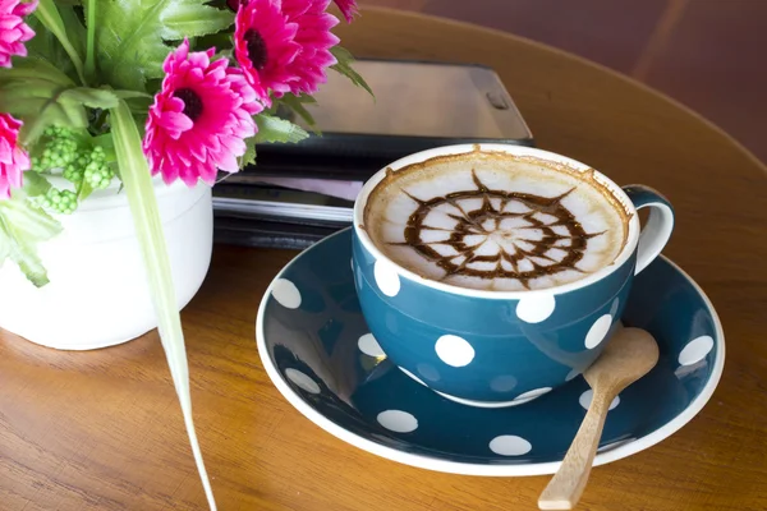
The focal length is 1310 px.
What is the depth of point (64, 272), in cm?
44.3
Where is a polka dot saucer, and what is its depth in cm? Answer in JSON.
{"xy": [460, 432], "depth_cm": 44.9}
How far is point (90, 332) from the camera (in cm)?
46.9
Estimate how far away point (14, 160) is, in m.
0.381
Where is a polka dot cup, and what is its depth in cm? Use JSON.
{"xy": [500, 321], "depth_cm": 42.1}
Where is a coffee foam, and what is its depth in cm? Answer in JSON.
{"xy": [496, 222], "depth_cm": 46.2}
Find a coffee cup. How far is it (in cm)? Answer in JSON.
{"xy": [497, 267], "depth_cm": 44.2}
